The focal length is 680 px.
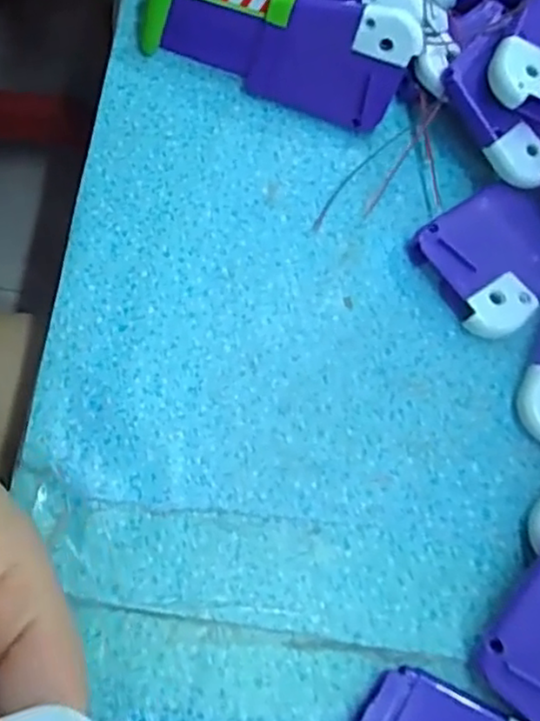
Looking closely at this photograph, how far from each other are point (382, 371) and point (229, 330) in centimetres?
6.2

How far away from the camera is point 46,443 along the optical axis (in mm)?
250

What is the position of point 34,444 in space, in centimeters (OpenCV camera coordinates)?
(-8.7, 3.0, 24.9)

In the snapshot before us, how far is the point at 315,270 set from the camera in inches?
11.29

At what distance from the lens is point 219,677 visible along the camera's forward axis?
244 millimetres

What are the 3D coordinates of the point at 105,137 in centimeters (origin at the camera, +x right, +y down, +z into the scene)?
(-7.3, -10.0, 28.8)

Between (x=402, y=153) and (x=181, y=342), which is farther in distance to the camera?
(x=402, y=153)

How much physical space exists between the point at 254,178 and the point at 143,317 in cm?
8.1

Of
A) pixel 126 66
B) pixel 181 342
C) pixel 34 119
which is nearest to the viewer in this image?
pixel 181 342

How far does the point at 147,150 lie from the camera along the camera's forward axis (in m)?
0.290

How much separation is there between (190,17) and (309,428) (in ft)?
0.612

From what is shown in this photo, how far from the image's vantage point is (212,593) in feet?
0.816

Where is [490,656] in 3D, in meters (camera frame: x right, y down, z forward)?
(0.067, 0.091, 0.250)

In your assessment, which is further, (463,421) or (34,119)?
(34,119)

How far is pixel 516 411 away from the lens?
286 mm

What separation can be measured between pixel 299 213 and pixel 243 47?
8.1cm

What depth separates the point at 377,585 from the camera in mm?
260

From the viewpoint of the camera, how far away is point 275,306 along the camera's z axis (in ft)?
0.922

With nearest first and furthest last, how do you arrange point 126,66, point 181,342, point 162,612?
point 162,612 < point 181,342 < point 126,66

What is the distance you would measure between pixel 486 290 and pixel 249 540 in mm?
133

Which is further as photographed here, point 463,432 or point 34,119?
point 34,119

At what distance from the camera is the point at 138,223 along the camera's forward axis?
0.281 meters

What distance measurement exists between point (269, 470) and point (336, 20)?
0.183 metres
